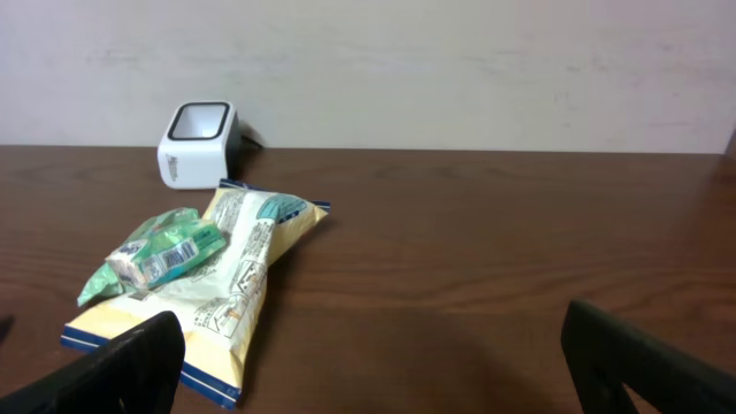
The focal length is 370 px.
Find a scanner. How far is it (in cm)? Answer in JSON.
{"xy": [197, 140], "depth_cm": 47.5}
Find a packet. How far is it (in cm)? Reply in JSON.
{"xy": [161, 255], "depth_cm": 28.7}
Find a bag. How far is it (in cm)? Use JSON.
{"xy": [230, 286], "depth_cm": 27.5}
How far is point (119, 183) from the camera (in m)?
0.515
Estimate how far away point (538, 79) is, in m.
0.537
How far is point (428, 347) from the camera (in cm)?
28.3
